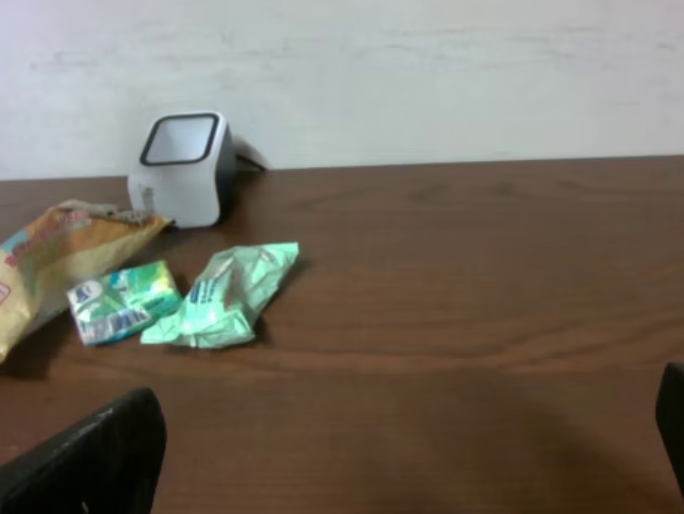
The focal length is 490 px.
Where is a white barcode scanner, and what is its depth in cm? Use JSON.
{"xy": [181, 183], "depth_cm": 47.1}
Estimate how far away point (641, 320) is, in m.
0.35
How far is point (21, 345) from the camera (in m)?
0.36
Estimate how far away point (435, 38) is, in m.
0.53
